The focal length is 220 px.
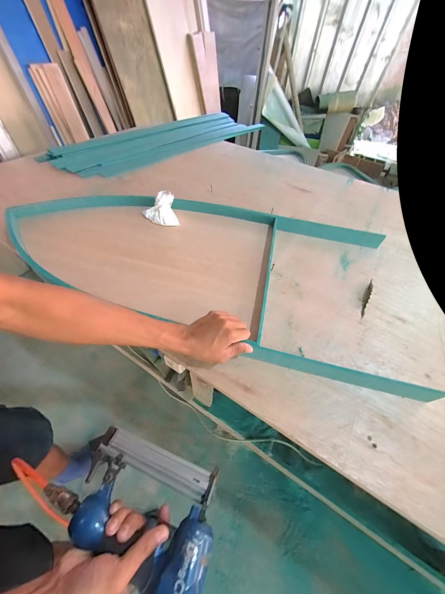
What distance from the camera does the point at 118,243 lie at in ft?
2.145

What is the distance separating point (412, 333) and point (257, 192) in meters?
0.724

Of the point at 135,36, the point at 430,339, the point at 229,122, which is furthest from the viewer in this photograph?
the point at 135,36

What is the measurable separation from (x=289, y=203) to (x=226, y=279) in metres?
0.517

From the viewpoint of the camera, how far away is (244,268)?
59.6 centimetres

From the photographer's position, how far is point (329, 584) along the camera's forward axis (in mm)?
806

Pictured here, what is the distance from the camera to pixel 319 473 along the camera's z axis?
97.6cm

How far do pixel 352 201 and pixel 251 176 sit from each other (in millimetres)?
448

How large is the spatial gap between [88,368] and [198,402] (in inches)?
26.49

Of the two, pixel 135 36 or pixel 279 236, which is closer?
pixel 279 236

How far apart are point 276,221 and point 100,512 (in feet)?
2.551

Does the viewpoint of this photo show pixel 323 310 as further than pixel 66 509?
Yes

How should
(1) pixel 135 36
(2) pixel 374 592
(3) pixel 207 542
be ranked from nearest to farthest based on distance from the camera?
(3) pixel 207 542 → (2) pixel 374 592 → (1) pixel 135 36

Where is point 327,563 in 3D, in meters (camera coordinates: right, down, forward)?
(0.393, 0.984, 0.838)

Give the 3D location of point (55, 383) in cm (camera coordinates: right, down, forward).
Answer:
(-85.4, 43.3, 114.4)

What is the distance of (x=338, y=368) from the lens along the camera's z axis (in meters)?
0.426

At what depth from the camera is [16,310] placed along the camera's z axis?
0.276 meters

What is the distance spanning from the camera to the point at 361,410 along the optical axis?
421 millimetres

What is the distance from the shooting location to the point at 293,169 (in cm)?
107.6

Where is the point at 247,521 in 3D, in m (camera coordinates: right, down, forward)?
(0.100, 0.882, 0.893)

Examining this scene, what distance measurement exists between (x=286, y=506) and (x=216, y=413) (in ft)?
1.566

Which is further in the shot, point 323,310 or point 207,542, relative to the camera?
point 323,310

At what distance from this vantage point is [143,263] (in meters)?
0.607
